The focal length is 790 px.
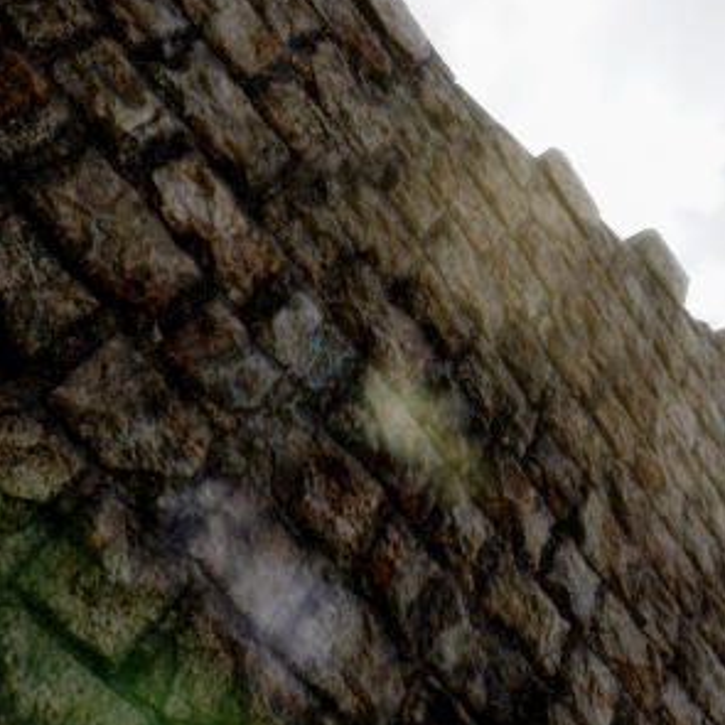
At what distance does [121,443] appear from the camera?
2.51 metres

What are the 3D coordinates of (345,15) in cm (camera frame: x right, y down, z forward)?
(-10, -185, 469)

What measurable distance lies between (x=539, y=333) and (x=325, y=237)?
1753 mm

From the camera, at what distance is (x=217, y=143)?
3.47 meters

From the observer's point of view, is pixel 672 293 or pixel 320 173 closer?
pixel 320 173

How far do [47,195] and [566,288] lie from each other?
3.62 m

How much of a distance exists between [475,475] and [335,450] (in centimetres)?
95

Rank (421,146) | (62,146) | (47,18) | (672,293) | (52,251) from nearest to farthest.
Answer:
(52,251)
(62,146)
(47,18)
(421,146)
(672,293)

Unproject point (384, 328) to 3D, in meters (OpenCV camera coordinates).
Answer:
(0.10, -0.14, 3.80)

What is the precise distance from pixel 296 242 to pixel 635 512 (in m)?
2.82

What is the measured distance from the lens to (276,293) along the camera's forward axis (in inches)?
132

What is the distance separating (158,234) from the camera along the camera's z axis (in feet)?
9.88

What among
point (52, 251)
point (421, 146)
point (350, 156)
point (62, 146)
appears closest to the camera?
point (52, 251)

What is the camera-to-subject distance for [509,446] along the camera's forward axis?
4.18 metres

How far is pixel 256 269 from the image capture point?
3.32 metres

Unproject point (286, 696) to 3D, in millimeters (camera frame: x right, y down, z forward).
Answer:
(-260, 1137, 2528)

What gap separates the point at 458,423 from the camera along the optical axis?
12.9 ft

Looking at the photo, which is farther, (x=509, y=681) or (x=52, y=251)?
(x=509, y=681)

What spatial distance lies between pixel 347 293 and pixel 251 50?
47.9 inches

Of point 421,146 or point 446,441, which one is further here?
point 421,146

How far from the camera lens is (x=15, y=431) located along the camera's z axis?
2.28m

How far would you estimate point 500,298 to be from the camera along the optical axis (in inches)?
186

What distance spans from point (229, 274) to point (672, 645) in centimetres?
342
